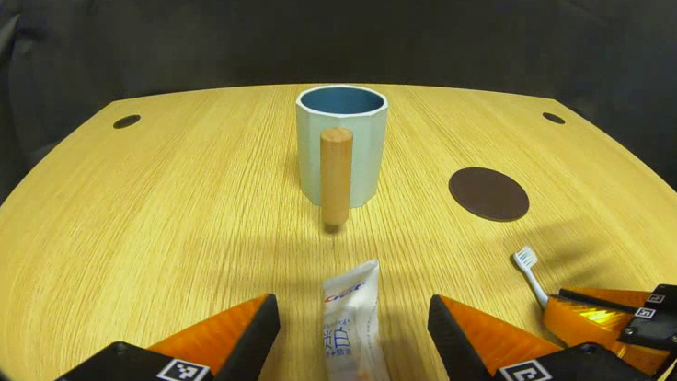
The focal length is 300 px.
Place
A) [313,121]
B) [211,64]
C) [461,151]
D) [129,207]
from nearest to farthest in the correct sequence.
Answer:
[313,121], [129,207], [461,151], [211,64]

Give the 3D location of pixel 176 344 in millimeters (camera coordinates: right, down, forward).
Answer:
(-64, 70, 88)

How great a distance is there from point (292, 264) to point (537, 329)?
196 millimetres

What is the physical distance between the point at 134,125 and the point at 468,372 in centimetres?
55.9

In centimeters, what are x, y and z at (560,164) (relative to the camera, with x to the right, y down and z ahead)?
(31.1, -3.8, 32.5)

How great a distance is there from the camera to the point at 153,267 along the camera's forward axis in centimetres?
20.1

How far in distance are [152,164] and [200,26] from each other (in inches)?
12.71

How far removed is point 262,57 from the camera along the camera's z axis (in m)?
0.483

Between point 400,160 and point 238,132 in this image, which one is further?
point 238,132

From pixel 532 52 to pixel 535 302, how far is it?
1.809 ft

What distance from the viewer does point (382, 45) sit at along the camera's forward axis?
0.466 m

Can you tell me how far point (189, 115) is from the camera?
1.418 ft

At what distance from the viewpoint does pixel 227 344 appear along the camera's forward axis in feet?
0.313

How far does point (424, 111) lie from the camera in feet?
1.415

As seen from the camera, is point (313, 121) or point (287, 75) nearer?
point (313, 121)

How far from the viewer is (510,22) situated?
0.400 m

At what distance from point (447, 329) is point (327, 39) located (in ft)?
1.687

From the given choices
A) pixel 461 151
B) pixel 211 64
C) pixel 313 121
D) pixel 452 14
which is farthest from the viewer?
pixel 211 64

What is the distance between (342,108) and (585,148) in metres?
0.426

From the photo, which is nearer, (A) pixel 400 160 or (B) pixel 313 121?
(B) pixel 313 121

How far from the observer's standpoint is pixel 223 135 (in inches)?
14.78

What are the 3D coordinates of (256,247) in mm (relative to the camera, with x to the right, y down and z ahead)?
(-67, 52, 227)

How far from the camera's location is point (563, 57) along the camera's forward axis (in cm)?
43.3
